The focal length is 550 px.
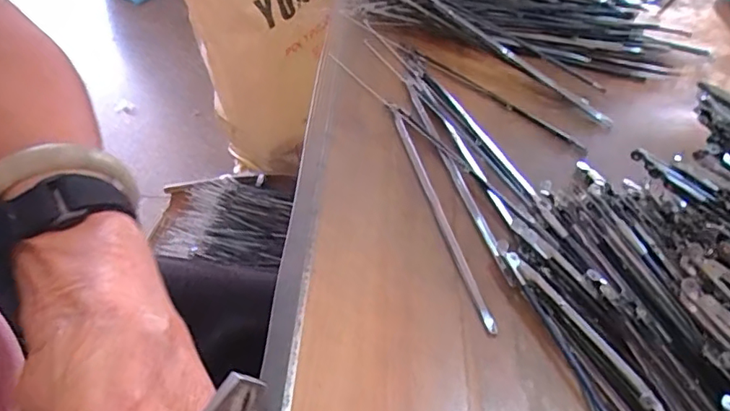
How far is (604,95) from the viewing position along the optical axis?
0.396m

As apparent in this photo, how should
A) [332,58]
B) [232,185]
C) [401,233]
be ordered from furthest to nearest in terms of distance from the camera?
[232,185] → [332,58] → [401,233]

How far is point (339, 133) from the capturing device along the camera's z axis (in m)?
0.382

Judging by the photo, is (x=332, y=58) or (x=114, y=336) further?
(x=332, y=58)

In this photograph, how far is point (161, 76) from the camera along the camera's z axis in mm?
1573

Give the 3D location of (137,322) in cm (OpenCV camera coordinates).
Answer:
(-7.7, 4.0, 18.6)

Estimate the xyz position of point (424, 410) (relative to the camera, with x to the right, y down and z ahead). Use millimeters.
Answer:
(28, 95, 253)

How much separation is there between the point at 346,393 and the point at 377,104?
21.4cm

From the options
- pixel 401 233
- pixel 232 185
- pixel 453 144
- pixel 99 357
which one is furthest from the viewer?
pixel 232 185

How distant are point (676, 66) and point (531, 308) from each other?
0.851 ft

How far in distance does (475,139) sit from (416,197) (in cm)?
6.1

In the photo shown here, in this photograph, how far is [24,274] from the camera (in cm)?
21.9

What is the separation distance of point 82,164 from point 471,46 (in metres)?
0.299

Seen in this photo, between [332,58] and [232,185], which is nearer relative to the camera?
[332,58]

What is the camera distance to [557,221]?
298 millimetres

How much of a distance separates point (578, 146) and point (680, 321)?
0.147 meters

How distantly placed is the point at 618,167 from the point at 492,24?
0.161 m

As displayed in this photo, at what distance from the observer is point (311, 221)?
0.327 metres

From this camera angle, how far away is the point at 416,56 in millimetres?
431

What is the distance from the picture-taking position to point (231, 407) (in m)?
0.120

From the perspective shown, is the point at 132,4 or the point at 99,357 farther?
the point at 132,4

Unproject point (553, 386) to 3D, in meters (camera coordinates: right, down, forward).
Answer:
(0.089, 0.085, 0.258)

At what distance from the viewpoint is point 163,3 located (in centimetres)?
171.8
